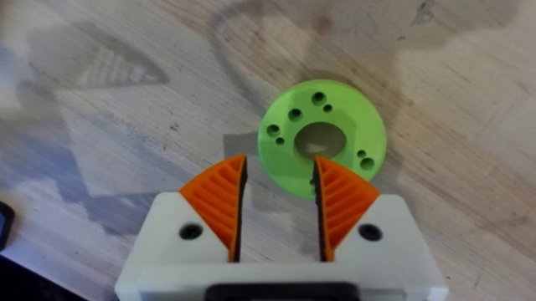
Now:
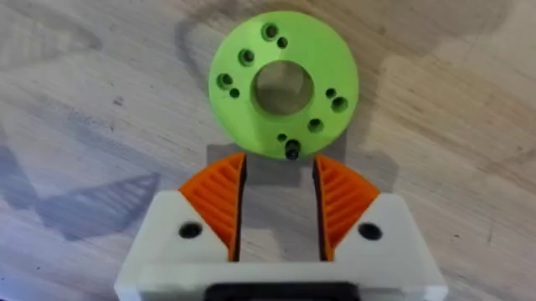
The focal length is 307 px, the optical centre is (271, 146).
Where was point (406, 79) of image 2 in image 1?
[425, 144]
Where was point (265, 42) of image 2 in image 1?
[313, 105]
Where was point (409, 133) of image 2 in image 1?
[420, 188]
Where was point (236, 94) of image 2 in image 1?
[281, 142]
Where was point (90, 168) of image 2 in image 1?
[138, 177]
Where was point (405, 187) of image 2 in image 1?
hidden
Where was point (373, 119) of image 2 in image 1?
[392, 172]
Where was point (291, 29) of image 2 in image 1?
[336, 98]
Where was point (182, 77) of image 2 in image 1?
[233, 116]
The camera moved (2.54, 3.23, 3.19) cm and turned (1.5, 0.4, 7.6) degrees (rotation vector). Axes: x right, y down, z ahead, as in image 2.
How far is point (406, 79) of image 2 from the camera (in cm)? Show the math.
Match in image 1: (425, 144)
Lens distortion: small
Without the rotation = (425, 144) rotated by (-1.5, -0.4, -7.6) degrees = (421, 132)
Parallax in y = 132 − 79 = 53 px
Pixels from centre = 132 − 146 = -14 px
Depth = (focal length × move down − pixels from centre × move ahead) ÷ parallax = (307 × 3.23 − (-14) × 3.19) ÷ 53 = (991.61 − (-44.66)) ÷ 53 = 1036.27 ÷ 53 = 19.6 cm
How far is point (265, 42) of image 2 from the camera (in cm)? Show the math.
Match in image 1: (313, 105)
Lens distortion: small
Without the rotation = (313, 105) rotated by (-1.5, -0.4, -7.6) degrees = (305, 108)
Parallax in y = 108 − 42 = 66 px
Pixels from centre = 108 − 146 = -38 px
Depth = (focal length × move down − pixels from centre × move ahead) ÷ parallax = (307 × 3.23 − (-38) × 3.19) ÷ 66 = (991.61 − (-121.22)) ÷ 66 = 1112.83 ÷ 66 = 16.9 cm
